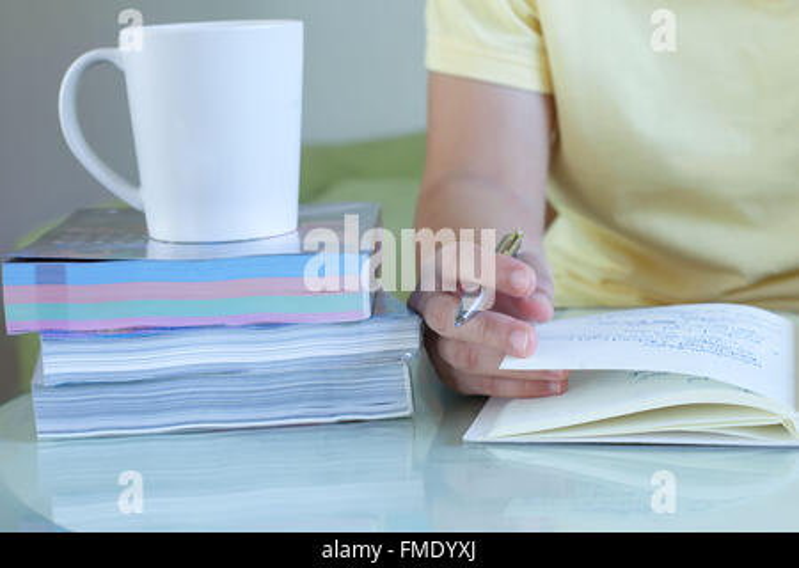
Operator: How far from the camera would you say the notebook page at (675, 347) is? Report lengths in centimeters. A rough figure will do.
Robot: It's about 85 cm away.
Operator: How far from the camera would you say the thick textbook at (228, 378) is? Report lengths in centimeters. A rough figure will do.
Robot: It's about 86 cm away.
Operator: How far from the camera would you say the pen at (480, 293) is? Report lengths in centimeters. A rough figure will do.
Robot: It's about 89 cm away.
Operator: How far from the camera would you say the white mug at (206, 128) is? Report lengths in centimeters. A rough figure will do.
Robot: It's about 86 cm away.
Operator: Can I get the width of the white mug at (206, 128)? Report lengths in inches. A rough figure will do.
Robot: I'd estimate 5 in.
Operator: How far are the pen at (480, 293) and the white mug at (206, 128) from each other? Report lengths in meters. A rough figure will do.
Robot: Somewhere around 0.17 m.
